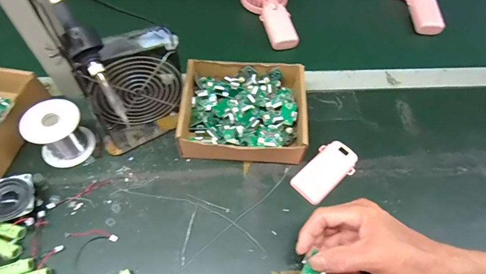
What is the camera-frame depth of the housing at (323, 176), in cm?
42.5
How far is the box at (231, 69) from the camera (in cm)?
44.6
